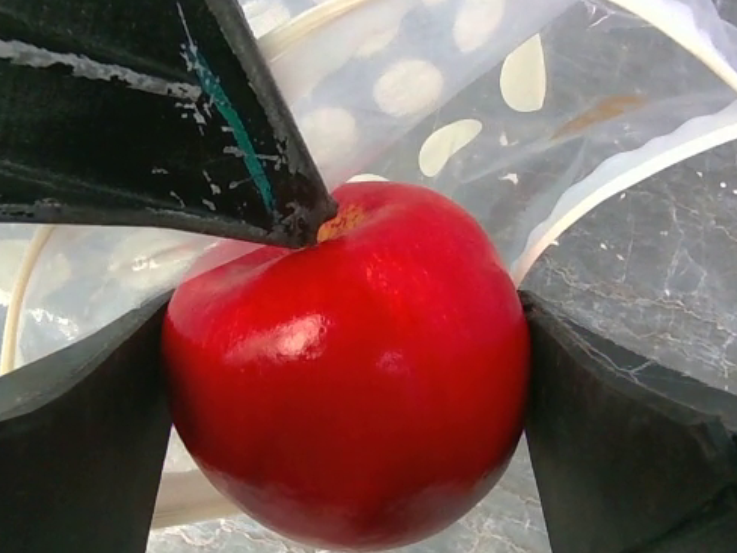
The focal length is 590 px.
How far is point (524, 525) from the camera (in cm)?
29.3
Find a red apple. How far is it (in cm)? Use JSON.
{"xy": [349, 372], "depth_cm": 9.6}
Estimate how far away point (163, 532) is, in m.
0.313
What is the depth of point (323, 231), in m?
0.116
